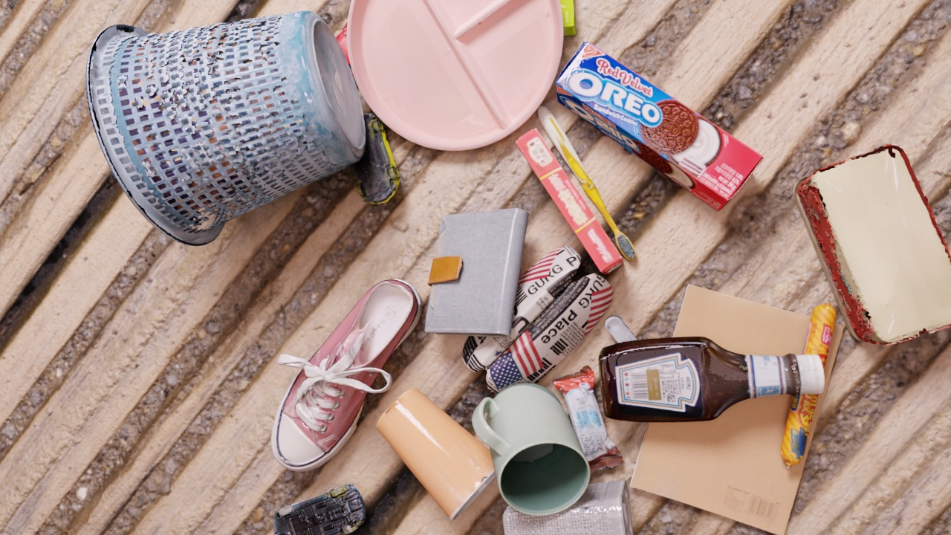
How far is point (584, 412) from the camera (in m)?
0.67
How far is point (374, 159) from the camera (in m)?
0.73
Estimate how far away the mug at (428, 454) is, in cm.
69.8
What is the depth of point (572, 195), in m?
0.67
